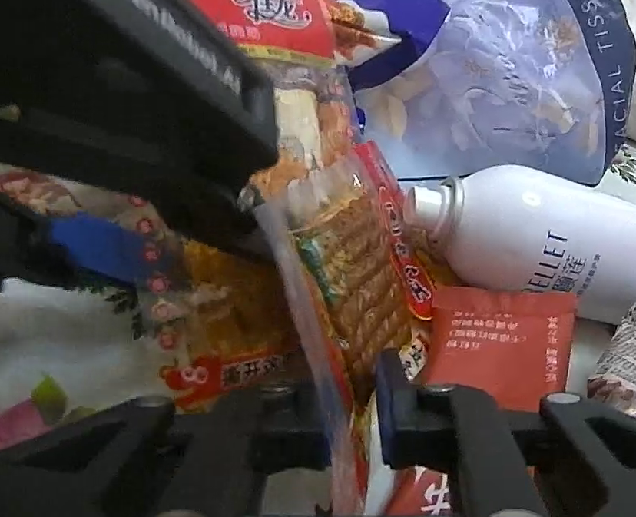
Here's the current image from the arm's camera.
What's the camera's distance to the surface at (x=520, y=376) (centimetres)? about 18.7 centimetres
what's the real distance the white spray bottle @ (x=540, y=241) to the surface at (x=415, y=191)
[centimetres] about 5.7 centimetres
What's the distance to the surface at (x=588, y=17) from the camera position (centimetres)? about 24.9 centimetres
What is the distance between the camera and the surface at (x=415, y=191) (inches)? about 9.5 inches
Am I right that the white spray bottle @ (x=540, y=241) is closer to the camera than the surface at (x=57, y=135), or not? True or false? false
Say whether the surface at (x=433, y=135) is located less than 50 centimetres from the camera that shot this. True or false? true
